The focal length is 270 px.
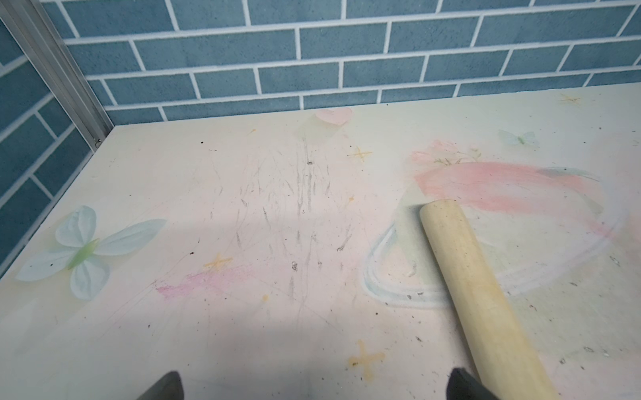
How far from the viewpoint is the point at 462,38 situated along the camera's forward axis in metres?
0.388

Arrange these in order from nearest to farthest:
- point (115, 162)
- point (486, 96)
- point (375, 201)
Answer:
1. point (375, 201)
2. point (115, 162)
3. point (486, 96)

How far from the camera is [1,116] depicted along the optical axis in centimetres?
29.2

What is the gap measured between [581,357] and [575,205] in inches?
5.76

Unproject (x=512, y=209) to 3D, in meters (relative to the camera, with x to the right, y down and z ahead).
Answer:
(0.178, 0.010, 0.253)

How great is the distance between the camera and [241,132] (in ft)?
1.173

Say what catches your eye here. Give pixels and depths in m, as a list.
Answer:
- handle [474,297]: 0.174 m

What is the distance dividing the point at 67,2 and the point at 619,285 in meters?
0.557

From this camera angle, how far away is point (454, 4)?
1.180 feet

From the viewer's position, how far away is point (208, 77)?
361 millimetres

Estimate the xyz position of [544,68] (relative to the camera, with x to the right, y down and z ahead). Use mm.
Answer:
(346, -188, 439)

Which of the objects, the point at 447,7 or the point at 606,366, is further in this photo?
the point at 447,7

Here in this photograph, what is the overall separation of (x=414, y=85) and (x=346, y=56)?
0.382 feet

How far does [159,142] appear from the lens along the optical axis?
0.345 meters

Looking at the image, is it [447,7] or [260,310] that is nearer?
[260,310]

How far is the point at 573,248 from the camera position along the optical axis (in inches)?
8.76

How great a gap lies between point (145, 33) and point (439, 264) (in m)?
0.390

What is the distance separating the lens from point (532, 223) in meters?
0.242
